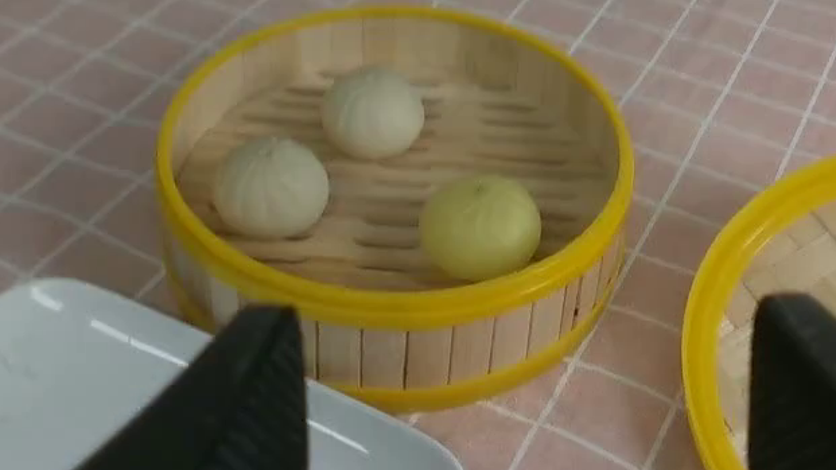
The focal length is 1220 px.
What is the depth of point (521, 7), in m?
0.793
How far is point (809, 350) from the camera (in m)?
0.101
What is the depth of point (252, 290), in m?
0.506
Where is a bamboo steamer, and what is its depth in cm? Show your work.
Position in the image: (419, 338)
Edge pixels: (163, 208), (626, 208)
Size in the image = 626 - 163 = 463 px
Physical size ~ 20.3 cm
Depth = focal length * physical size / size in the image = 1220 * 20.3 / 463 = 53.5 cm
